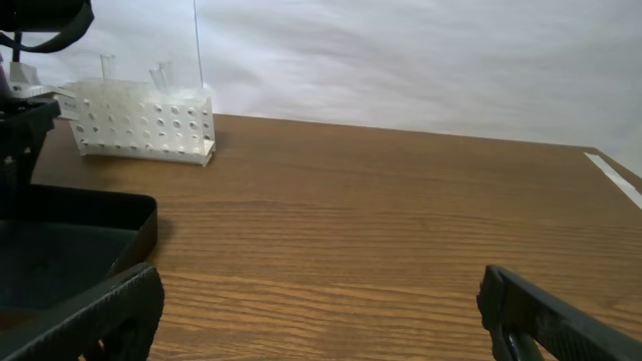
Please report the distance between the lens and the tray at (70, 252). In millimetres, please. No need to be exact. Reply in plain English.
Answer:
The distance from the camera to the tray at (70, 252) is 312 mm.
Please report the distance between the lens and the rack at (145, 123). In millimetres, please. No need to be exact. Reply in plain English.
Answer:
The distance from the camera to the rack at (145, 123) is 434 mm.
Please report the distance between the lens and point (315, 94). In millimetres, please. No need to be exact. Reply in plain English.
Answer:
The distance from the camera to point (315, 94) is 601 mm.
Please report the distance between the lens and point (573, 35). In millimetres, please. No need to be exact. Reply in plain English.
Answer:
The distance from the camera to point (573, 35) is 532 mm.
